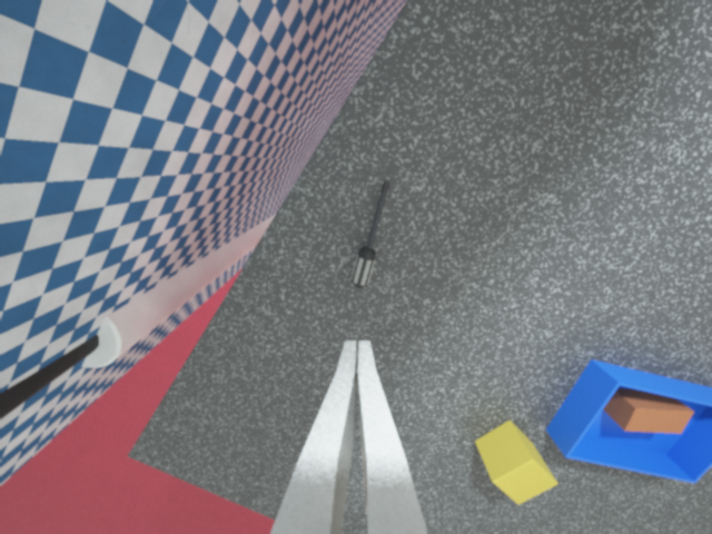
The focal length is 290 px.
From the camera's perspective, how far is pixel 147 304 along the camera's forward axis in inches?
14.43

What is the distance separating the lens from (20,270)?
0.175 m

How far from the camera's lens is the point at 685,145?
0.884ft

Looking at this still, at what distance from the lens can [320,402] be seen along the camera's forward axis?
0.375 m

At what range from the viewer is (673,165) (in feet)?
0.904

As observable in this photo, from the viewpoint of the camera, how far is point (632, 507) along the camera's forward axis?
0.445 metres

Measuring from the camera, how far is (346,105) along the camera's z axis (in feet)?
0.850

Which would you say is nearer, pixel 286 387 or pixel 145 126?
pixel 145 126

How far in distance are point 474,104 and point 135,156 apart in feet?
0.918

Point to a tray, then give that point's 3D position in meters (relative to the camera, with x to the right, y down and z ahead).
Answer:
(633,446), at (0.386, 0.250, 0.397)

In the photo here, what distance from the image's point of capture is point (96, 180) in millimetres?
186

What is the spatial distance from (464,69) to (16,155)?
0.304m

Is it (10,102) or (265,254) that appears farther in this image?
(265,254)

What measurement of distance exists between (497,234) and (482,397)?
0.716 ft

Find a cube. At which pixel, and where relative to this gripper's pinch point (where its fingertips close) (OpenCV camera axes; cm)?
(514, 463), offset (19.0, 19.4, 22.0)

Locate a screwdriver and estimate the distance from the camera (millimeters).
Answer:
(367,251), 288 millimeters

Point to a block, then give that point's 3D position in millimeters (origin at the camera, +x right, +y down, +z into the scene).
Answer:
(648, 412), at (341, 169, 333)

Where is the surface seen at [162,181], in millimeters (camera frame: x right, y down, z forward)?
(-173, -76, 255)

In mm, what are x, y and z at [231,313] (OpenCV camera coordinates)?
(-144, 54, 331)

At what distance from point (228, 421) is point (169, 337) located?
1.105m

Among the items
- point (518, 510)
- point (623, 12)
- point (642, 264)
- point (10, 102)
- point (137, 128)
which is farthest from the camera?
point (518, 510)
